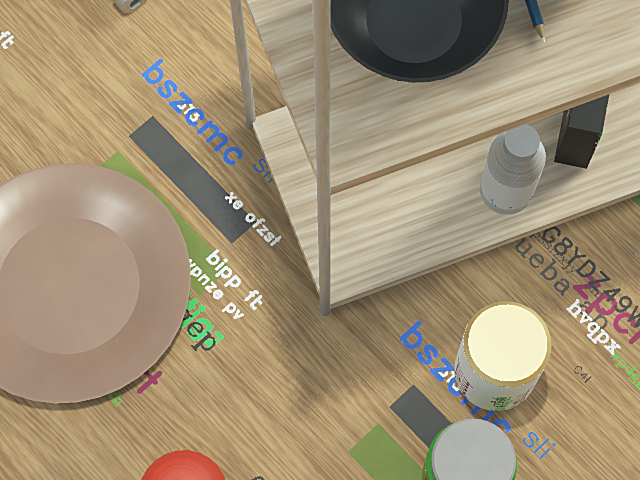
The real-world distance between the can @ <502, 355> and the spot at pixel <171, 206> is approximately 0.4 m.
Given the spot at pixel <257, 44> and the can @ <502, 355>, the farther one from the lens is the spot at pixel <257, 44>.
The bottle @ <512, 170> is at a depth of 1.4 m.
